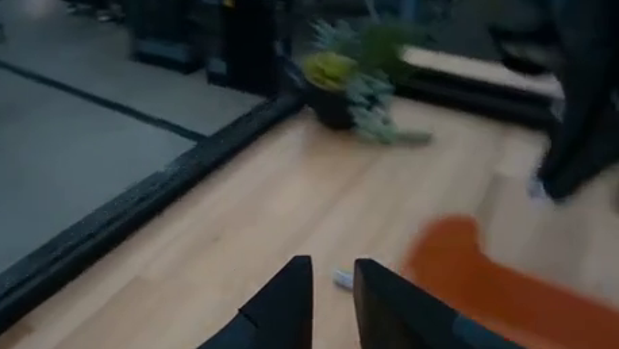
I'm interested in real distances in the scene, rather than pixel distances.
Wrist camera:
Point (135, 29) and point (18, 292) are 287 centimeters apart.
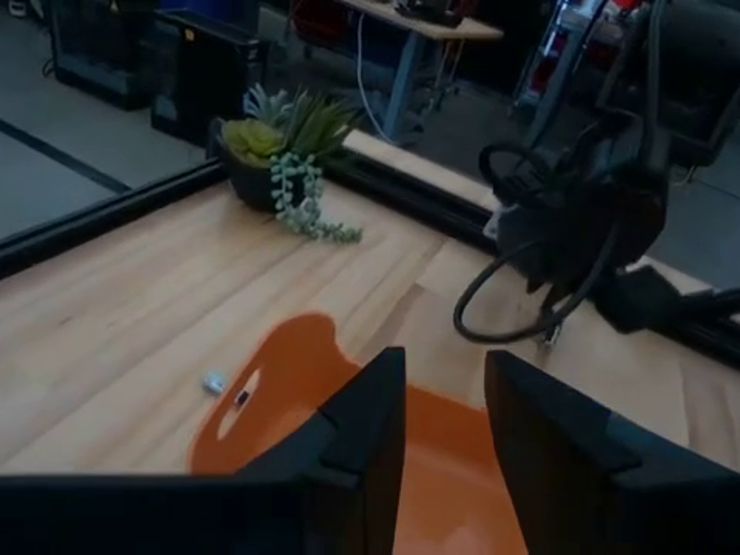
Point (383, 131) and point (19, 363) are 261 centimeters apart.
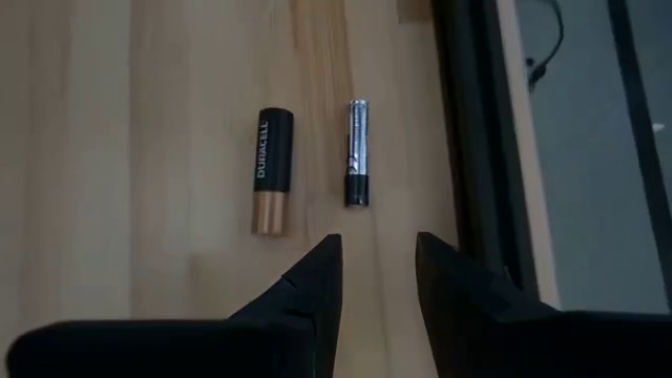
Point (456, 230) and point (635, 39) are 149 centimeters apart.
